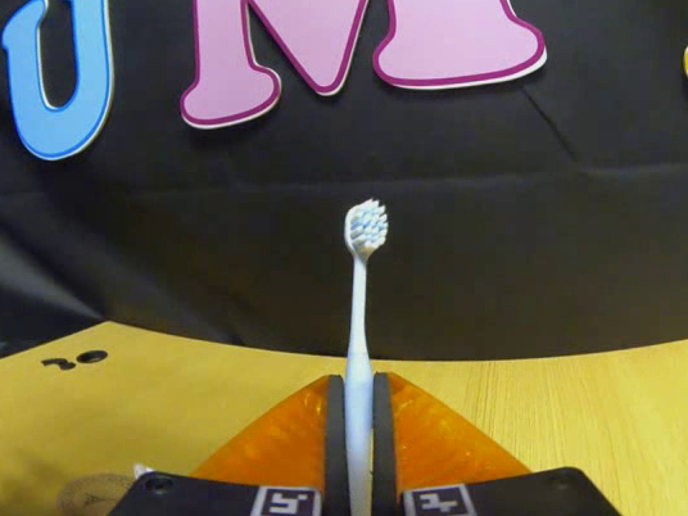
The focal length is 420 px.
<question>Estimate depth: the booth wall @ <621, 208>.
(a) 0.30 metres (b) 0.55 metres</question>
<answer>a</answer>
<question>Tell me if the spot at pixel <464, 80> is beyond 0.5 metres from the camera.
(a) Yes (b) No</question>
<answer>b</answer>
<question>Is it the case that the spot at pixel <223, 283> is closer to the camera than the spot at pixel <587, 75>?
(a) No (b) Yes</question>
<answer>a</answer>
<question>From where this photo was taken, how far away is the spot at pixel <313, 232>?
(a) 2.82 metres (b) 0.41 metres (c) 1.48 metres (d) 0.78 metres</question>
<answer>b</answer>
